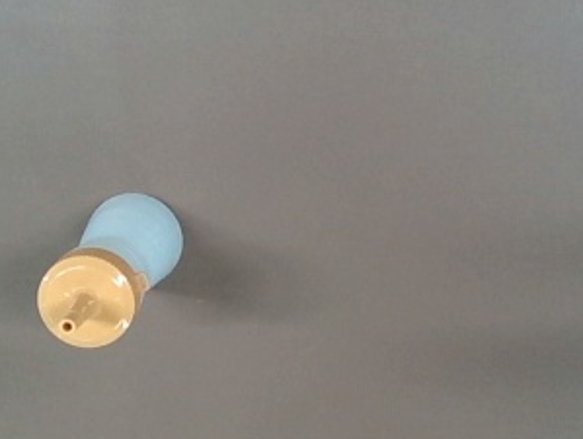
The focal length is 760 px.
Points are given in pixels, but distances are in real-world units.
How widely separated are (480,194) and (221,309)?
0.694 feet

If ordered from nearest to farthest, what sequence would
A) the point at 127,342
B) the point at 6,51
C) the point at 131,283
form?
1. the point at 131,283
2. the point at 6,51
3. the point at 127,342

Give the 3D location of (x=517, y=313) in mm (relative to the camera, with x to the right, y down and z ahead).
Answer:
(172, 72, 571)

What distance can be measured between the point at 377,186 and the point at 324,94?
76 mm

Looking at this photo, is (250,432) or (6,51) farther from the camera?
(250,432)

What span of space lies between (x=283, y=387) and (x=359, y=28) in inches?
10.82

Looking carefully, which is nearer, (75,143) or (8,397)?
(75,143)

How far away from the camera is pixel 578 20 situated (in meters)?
0.528

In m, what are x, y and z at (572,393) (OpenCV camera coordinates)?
(0.220, 0.136, 0.583)

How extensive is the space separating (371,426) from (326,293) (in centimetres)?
11.6

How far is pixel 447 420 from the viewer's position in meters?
0.589

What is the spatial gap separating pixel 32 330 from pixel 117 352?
0.068 meters

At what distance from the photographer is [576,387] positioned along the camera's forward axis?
1.909 feet

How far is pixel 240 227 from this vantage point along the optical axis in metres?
0.561

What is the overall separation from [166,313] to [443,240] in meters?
0.216

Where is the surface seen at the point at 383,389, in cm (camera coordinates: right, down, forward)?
(7.1, 13.3, 58.4)

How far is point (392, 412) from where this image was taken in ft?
1.930

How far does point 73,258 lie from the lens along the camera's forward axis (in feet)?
1.333

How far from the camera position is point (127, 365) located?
0.584 m

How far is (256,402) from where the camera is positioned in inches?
23.15

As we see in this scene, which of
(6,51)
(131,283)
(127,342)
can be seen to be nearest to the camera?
(131,283)

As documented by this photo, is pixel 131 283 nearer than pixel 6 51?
Yes

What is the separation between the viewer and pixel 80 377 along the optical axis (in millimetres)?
586
